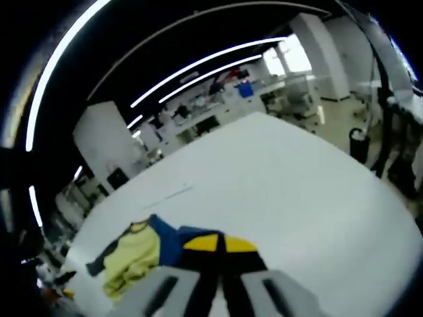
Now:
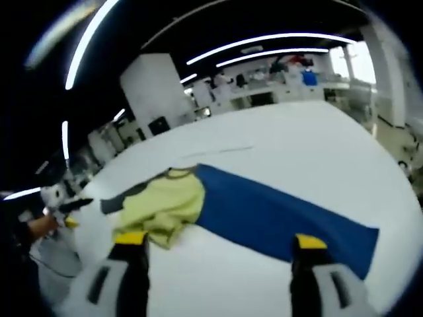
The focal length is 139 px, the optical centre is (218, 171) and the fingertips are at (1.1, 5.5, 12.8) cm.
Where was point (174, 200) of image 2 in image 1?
[140, 251]
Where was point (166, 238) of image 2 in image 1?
[141, 281]
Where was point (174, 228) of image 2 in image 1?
[144, 272]
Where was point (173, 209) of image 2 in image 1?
[140, 258]
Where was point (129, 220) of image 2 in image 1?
[112, 275]
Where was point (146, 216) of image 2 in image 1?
[123, 269]
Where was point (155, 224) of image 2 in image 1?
[130, 274]
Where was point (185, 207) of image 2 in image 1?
[148, 255]
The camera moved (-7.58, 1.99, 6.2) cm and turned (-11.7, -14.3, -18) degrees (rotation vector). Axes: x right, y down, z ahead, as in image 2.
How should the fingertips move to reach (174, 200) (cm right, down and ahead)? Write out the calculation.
In image 1: (140, 251)
Lens distortion: too large to triangulate
Depth by eye: about 31.9 cm
Right of the camera: about -10.4 cm
Down from the camera: about 6.9 cm
Offset = (right, down, depth) - fingertips = (-10.4, 6.9, 31.9) - (1.1, 5.5, 12.8) = (-11.5, 1.4, 19.1) cm
Between the fingers? no
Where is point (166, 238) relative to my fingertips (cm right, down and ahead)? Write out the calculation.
In image 1: (141, 281)
Lens distortion: too large to triangulate
Depth by eye: about 22.4 cm
Right of the camera: about -9.5 cm
Down from the camera: about 12.3 cm
Offset = (right, down, depth) - fingertips = (-9.5, 12.3, 22.4) - (1.1, 5.5, 12.8) = (-10.6, 6.8, 9.6) cm
Between the fingers? no
